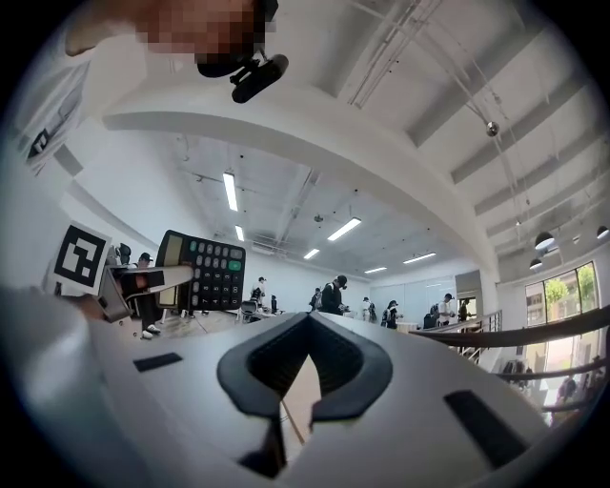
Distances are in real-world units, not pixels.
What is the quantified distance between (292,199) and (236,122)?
9.334 feet

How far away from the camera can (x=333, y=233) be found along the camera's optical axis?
11.766 ft

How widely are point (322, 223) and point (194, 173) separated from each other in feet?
12.776

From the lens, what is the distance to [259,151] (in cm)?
241.1

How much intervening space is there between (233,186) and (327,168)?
7.134ft

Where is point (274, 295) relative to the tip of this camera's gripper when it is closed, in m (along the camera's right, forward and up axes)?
(-1.413, 5.680, -2.211)

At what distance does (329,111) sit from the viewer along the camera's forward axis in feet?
4.015

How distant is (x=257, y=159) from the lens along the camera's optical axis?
2.595m

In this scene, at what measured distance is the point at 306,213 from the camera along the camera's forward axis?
4.252 metres

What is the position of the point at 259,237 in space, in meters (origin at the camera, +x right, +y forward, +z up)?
(-2.117, 6.053, 0.192)

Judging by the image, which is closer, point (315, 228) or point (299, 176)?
point (299, 176)

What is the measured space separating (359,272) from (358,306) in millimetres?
1687

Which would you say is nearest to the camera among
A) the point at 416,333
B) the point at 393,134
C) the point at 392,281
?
the point at 416,333

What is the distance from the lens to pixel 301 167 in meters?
2.686

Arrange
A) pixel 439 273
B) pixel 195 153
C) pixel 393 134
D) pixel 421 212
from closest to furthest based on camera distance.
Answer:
1. pixel 421 212
2. pixel 393 134
3. pixel 195 153
4. pixel 439 273

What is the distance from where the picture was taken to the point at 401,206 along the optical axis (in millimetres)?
1313

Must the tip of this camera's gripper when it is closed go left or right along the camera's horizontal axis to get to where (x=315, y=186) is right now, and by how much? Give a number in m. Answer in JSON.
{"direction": "right", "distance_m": 0.146}

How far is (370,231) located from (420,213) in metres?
3.345

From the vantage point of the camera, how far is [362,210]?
3726 mm

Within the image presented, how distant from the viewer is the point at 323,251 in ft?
21.771

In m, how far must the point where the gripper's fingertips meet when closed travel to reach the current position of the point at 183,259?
0.191

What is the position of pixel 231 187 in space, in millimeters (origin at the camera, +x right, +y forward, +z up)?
(-1505, 2509, 1068)

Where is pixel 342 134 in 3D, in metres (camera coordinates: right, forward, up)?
(0.308, 1.118, 0.976)

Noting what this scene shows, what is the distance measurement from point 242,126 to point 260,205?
3.344 meters

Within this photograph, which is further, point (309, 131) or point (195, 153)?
point (195, 153)

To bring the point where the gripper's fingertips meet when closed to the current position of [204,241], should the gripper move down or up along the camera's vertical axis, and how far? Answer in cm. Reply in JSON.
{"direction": "up", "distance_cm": 5.4}

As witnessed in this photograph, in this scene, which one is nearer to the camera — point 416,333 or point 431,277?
point 416,333
